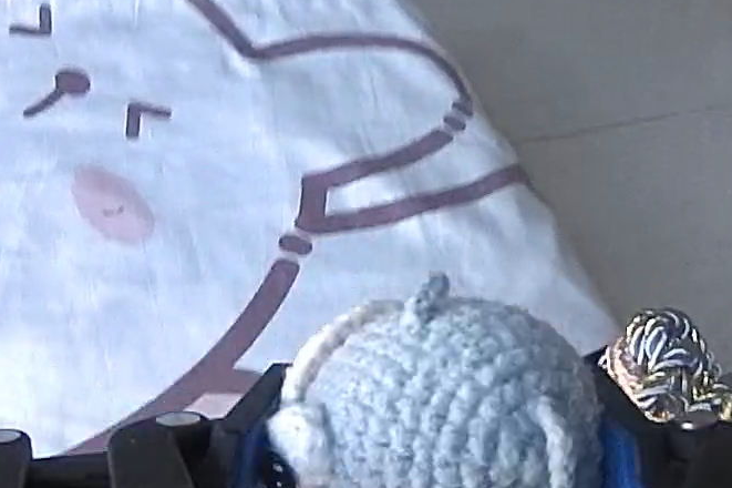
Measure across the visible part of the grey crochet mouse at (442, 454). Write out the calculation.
Actual size ≈ 4.5 cm
Opposite edges: (297, 483), (597, 425)
Size in pixels = √((597 - 297)² + (483 - 425)²) = 306 px
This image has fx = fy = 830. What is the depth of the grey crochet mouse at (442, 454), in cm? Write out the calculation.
Distance from the camera = focal length · actual size / size in pixels = 830 · 4.5 / 306 = 12.2 cm
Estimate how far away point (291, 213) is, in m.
0.37
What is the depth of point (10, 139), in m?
0.35
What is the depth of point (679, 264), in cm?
66.2
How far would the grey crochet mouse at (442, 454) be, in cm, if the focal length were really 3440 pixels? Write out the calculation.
Distance from the camera = focal length · actual size / size in pixels = 3440 · 4.5 / 306 = 50.6 cm
